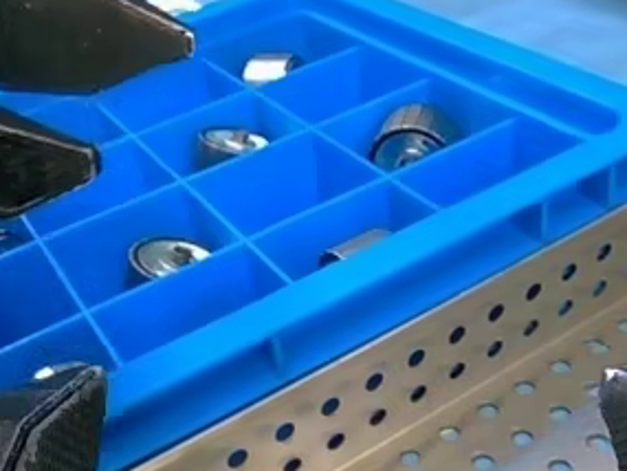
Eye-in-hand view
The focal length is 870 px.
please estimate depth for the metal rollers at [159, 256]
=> 0.285 meters
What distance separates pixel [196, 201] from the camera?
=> 0.304 meters
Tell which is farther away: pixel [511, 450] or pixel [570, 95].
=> pixel [570, 95]
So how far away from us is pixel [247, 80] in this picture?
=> 0.392 meters
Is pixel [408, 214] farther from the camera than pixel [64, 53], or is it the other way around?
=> pixel [408, 214]
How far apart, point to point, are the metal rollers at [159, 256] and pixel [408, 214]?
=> 0.084 meters
